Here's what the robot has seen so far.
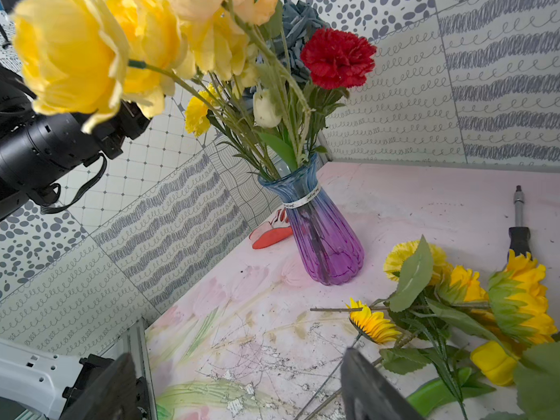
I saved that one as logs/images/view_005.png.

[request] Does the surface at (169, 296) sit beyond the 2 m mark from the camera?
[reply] No
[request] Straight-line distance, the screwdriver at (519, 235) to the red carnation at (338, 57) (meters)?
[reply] 0.331 m
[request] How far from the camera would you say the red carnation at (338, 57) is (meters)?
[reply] 0.274 m
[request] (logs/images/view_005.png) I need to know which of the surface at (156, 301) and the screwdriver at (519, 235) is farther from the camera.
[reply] The surface at (156, 301)
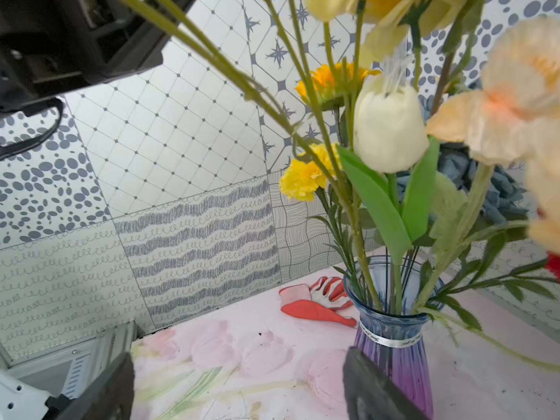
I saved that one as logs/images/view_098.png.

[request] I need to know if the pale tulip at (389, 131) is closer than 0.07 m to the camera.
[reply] No
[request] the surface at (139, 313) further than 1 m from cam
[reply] No
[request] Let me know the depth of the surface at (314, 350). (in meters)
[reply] 0.512 m
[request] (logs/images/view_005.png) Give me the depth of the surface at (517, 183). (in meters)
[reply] 0.501 m
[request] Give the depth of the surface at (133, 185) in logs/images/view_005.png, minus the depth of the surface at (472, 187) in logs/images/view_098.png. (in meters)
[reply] 0.418 m
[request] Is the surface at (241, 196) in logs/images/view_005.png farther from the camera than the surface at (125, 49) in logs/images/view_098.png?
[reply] Yes
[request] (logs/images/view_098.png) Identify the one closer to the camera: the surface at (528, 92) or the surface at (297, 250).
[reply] The surface at (528, 92)
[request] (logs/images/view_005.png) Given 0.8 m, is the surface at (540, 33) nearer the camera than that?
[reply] Yes
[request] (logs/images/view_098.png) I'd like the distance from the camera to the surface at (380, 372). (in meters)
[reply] 0.086 m
